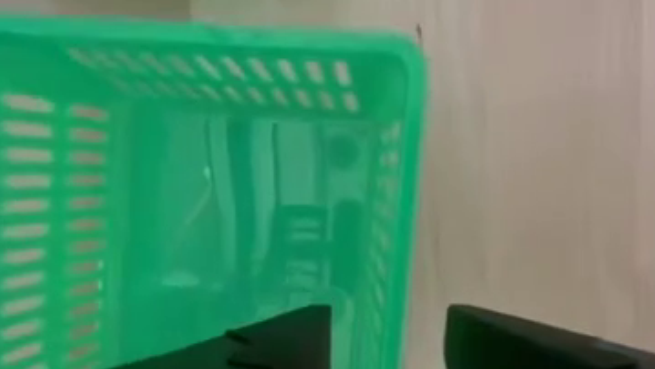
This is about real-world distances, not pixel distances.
1. Based on this photo, what's the distance between point column 270, row 156 and point column 347, row 159?
around 1.0 in
2. If you measured straight from point column 20, row 296 to point column 327, row 90 with a ruler, what would you get?
around 4.2 in
3. Depth to point column 314, row 243, please.
around 7.7 in
4. Say which is more distant from the camera: point column 270, row 156 or point column 35, row 79.
point column 270, row 156
5. From this vantage point, how far off is point column 155, row 35?
around 5.7 in
6. Estimate the camera's range to point column 347, row 159.
around 7.7 in
